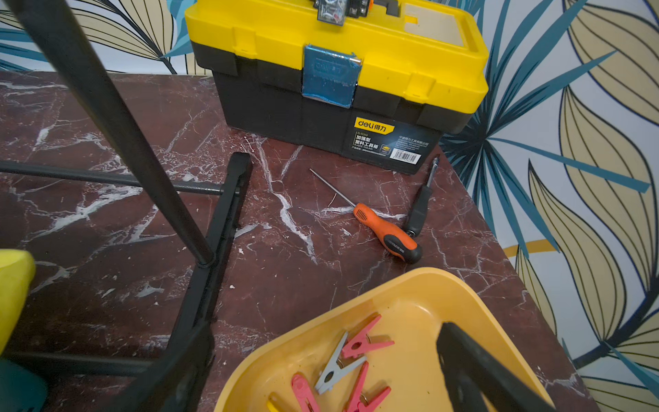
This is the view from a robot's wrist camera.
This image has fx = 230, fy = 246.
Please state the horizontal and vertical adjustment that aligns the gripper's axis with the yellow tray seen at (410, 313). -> right: 0.098 metres, down: 0.136 metres
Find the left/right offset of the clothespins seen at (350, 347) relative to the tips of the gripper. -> right: 0.026 metres
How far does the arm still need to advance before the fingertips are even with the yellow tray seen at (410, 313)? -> about 0.122 metres
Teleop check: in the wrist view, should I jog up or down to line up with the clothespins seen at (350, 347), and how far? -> down: 0.136 metres
